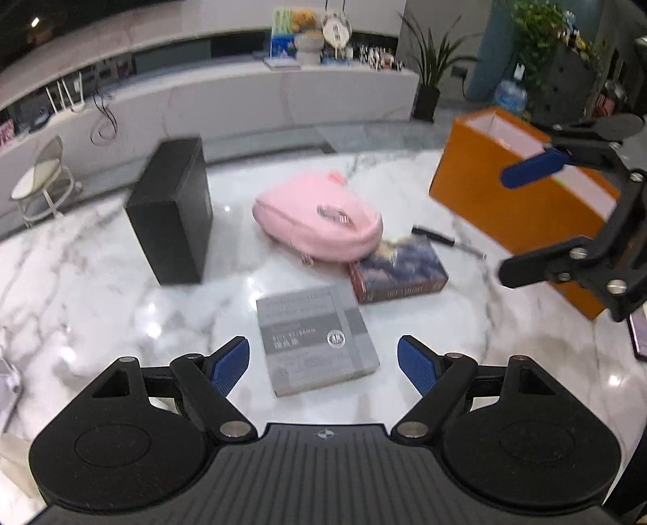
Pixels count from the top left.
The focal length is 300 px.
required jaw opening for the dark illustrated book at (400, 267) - 57 millimeters
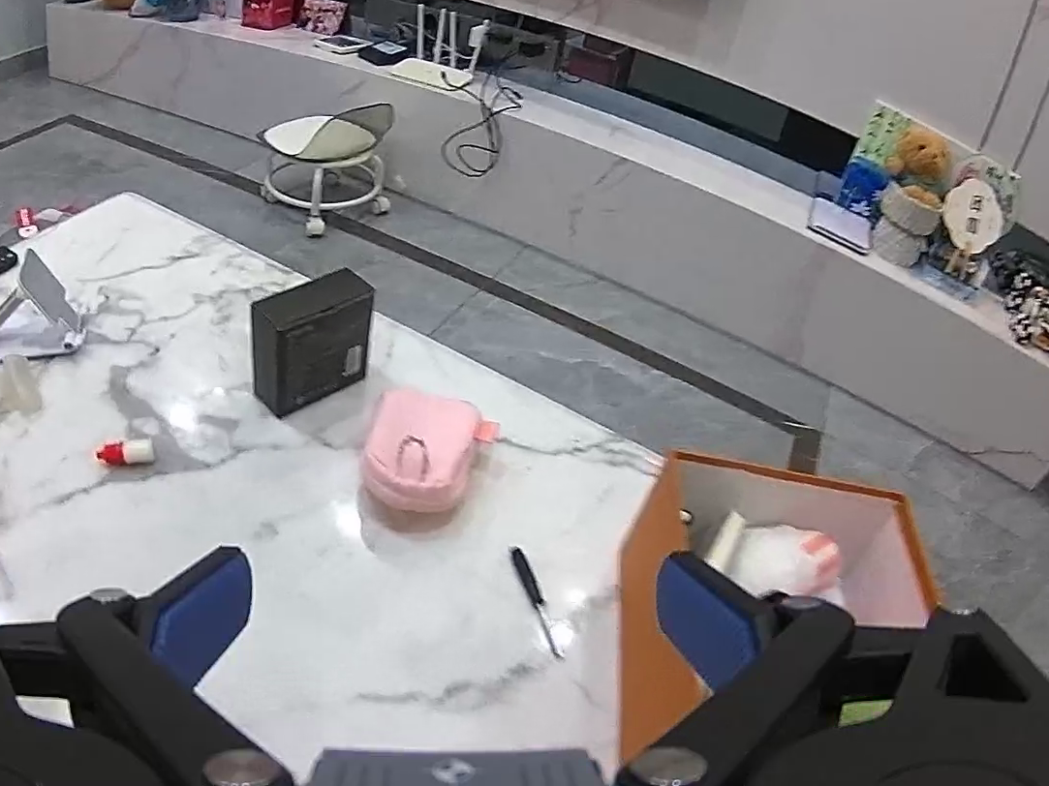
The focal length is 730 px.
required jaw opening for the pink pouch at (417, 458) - 84 millimeters
